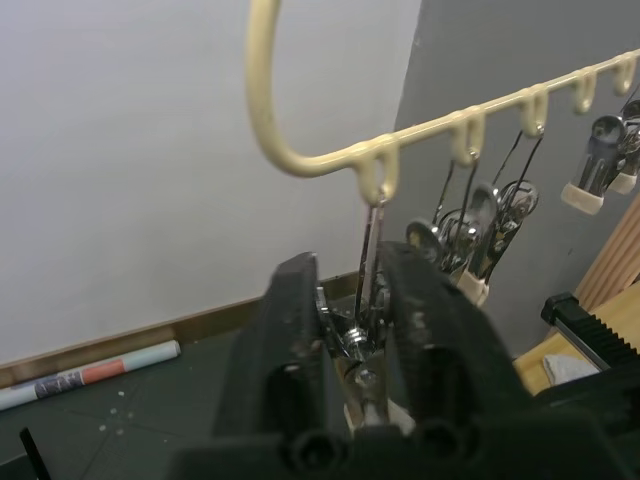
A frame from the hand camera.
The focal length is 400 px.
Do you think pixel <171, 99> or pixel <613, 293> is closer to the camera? Pixel <613, 293>.
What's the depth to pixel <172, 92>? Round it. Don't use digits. Twenty-eight inches.
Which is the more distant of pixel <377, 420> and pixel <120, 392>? Pixel <120, 392>.
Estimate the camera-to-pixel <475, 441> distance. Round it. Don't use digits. Two inches.
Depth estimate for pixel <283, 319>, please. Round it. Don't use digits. Three inches.
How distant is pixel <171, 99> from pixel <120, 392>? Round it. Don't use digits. Twenty-six inches.
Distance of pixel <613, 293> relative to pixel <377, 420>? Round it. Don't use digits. Twenty-four inches.
